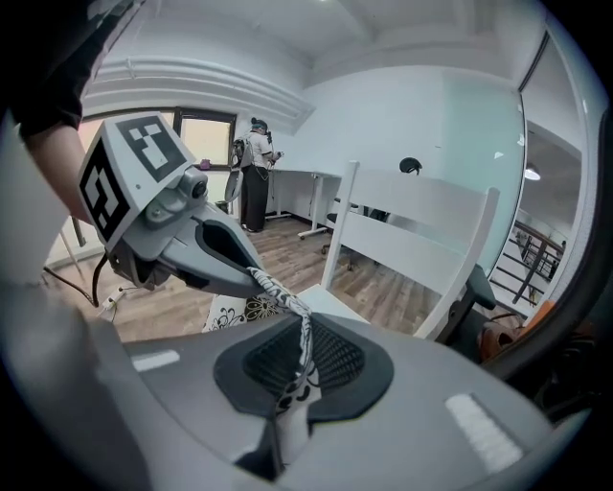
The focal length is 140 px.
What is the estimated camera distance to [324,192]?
7.228 ft

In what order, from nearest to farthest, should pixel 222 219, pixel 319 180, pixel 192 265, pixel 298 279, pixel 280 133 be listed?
pixel 192 265 < pixel 222 219 < pixel 298 279 < pixel 319 180 < pixel 280 133

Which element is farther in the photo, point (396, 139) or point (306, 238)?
point (306, 238)

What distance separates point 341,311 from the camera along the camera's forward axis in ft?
1.364

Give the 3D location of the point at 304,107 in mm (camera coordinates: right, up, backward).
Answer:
(-103, 2247, -1895)

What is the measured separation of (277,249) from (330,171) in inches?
55.24

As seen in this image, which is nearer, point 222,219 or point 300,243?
point 222,219

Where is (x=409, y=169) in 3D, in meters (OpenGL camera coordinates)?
(0.898, 0.660, -1.073)

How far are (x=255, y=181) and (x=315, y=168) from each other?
1.025 m

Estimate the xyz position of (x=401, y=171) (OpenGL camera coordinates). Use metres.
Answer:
(0.785, 0.608, -1.042)

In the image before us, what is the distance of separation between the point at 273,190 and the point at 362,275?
2.115 metres

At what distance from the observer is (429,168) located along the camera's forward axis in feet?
3.783

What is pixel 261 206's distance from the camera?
6.382ft

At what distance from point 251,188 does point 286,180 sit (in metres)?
1.063

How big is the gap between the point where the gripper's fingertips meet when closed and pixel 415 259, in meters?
0.312

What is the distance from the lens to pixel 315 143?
2090 mm

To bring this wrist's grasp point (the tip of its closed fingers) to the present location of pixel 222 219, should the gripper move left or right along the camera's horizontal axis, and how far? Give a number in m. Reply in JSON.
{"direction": "left", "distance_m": 0.089}

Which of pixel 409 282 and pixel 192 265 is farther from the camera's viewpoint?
pixel 409 282

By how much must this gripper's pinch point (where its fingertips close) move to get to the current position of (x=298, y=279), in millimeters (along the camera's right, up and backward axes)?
(-94, -266, -1096)

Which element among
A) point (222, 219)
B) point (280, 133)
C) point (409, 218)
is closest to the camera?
point (222, 219)

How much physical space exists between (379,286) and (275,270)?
3.175 feet

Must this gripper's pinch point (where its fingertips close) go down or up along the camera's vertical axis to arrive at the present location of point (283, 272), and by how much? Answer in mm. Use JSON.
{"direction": "down", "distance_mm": 221}

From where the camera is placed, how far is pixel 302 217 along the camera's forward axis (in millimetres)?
2674

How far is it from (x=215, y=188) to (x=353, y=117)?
2338 millimetres

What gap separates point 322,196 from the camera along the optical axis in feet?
7.352

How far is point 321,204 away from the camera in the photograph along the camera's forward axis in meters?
2.293

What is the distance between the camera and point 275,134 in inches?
85.11
